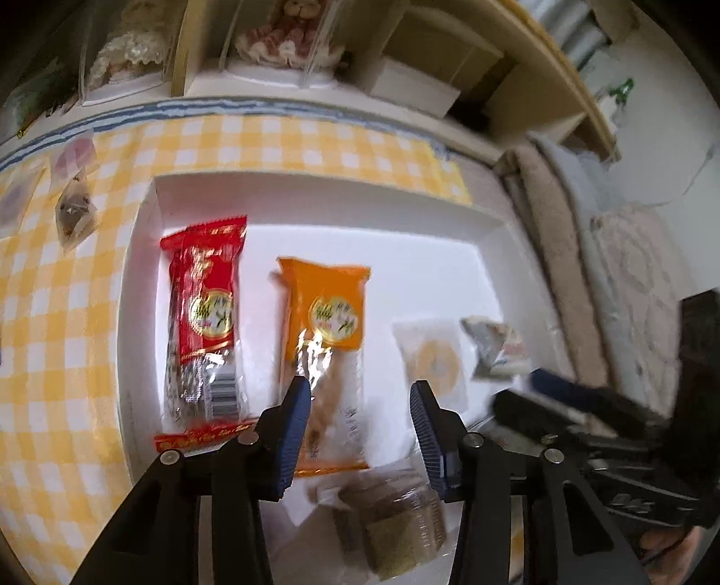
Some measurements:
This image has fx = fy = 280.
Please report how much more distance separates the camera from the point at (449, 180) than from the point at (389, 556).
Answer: about 6.5 in
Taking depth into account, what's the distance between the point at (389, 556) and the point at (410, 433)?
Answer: about 3.0 in
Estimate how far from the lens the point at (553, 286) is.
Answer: about 14.4 in
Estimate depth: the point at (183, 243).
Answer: about 4.8 in
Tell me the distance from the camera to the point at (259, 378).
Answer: about 5.4 in
